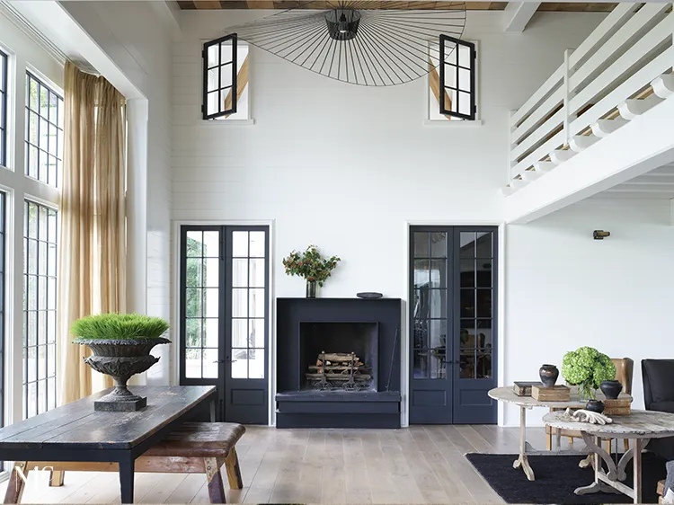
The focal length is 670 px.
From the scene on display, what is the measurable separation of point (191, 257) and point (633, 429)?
200 inches

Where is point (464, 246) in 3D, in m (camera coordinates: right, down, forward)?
(1.47, -0.07, 7.71)

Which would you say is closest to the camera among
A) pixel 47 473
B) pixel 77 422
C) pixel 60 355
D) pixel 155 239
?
pixel 77 422

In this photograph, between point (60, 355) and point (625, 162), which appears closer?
point (625, 162)

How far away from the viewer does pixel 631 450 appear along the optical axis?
494 cm

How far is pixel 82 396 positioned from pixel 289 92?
4016 mm

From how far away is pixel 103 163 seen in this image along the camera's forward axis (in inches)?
240

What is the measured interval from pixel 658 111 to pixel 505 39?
4.10m

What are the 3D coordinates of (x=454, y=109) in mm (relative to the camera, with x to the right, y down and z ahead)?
(1364, -1668, 7746)

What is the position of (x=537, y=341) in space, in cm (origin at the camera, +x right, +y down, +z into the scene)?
(230, 101, 762)

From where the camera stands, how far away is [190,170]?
766 cm

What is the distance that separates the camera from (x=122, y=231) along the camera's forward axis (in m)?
6.21

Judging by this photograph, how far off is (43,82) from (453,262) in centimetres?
462

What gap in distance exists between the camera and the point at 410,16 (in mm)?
7430

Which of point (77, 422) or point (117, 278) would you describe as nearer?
point (77, 422)

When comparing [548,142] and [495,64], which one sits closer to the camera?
[548,142]

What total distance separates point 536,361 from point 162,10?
562 cm

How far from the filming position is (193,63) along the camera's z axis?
7688 mm

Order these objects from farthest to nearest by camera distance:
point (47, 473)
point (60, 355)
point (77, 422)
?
point (60, 355)
point (47, 473)
point (77, 422)

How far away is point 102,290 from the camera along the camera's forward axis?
19.5 feet

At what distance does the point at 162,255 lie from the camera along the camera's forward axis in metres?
7.14

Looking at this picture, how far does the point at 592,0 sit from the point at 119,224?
4402 mm

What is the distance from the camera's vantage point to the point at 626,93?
172 inches
